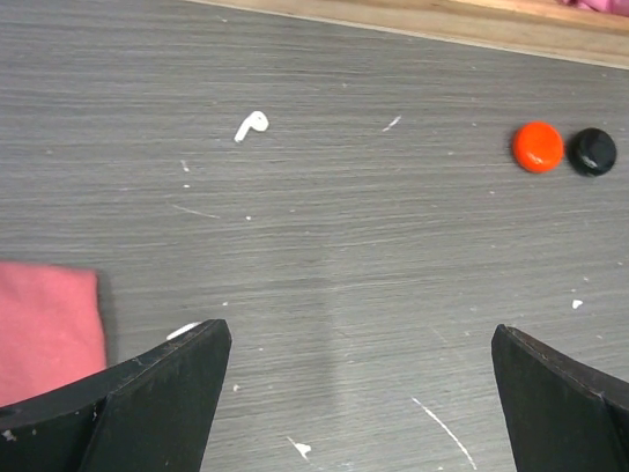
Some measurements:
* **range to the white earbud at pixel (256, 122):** 38.5 centimeters
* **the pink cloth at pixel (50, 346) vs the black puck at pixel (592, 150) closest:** the pink cloth
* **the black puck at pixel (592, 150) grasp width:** 4.8 centimeters
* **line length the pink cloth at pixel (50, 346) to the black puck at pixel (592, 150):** 48.5 centimeters
